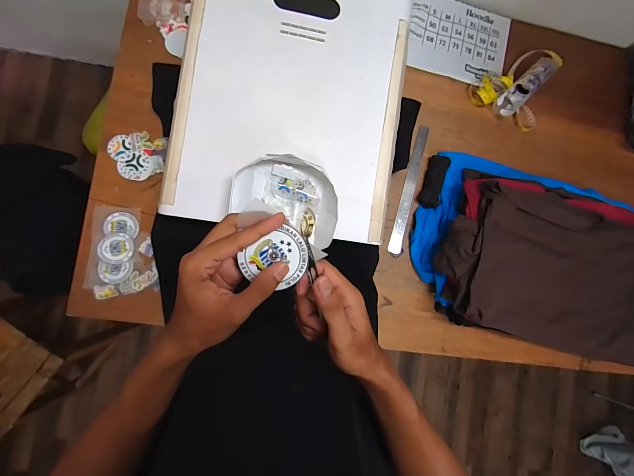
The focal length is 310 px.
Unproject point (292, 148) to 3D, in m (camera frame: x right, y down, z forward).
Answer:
(-0.045, -0.165, 0.571)

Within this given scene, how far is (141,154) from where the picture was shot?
682mm

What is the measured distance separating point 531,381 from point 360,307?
1839 mm

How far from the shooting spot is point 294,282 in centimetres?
30.0

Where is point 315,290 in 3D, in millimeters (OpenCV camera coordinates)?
(-1, 48, 283)

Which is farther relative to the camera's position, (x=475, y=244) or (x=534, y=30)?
(x=534, y=30)

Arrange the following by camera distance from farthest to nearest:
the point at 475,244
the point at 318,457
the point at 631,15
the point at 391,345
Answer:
1. the point at 631,15
2. the point at 391,345
3. the point at 475,244
4. the point at 318,457

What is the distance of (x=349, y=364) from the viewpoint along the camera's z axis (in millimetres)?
299

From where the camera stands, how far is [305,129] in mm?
572

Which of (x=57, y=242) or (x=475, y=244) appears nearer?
(x=475, y=244)

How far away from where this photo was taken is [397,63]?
0.588 m

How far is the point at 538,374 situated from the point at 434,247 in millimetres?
1455

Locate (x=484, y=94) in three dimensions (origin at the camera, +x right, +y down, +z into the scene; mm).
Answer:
(420, -361, 771)

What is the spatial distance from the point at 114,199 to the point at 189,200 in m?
0.262

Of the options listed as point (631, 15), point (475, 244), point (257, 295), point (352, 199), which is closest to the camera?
point (257, 295)

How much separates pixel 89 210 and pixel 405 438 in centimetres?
72.8

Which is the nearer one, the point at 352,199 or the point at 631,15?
the point at 352,199

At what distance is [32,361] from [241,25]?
3.366 feet

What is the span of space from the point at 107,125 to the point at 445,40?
84.7cm

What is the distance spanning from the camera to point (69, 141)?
141.2 centimetres

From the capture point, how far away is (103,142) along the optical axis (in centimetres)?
67.7

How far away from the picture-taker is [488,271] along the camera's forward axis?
634mm

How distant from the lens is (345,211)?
1.874ft
